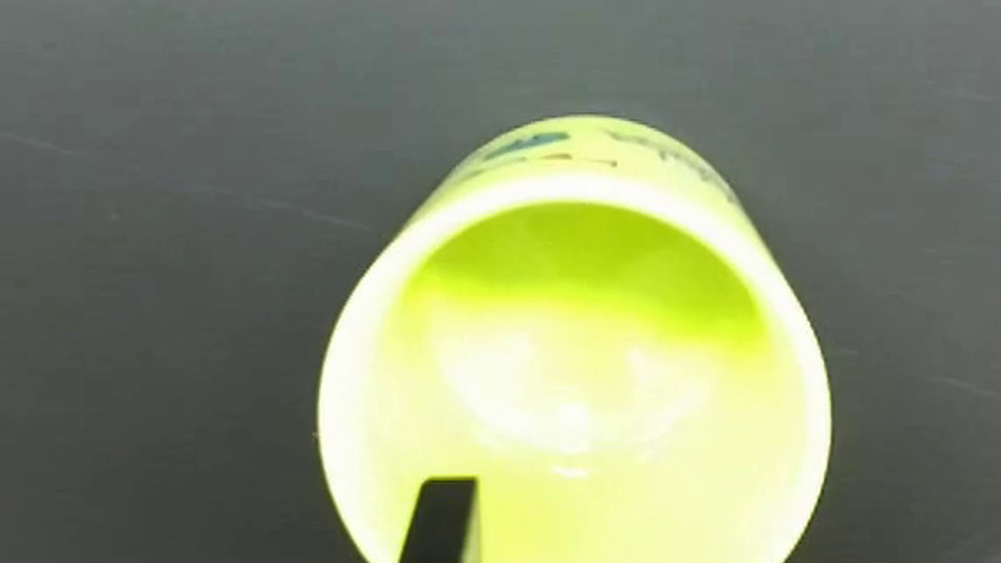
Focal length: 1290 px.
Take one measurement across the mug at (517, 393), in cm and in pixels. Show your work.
Actual size ≈ 8.3 cm
Edge pixels: (322, 373), (829, 427)
Size in the image = sqrt((829 - 322)^2 + (427 - 373)^2) = 510 px
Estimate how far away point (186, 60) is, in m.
0.29
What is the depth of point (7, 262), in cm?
30.5
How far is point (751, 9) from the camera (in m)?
0.28
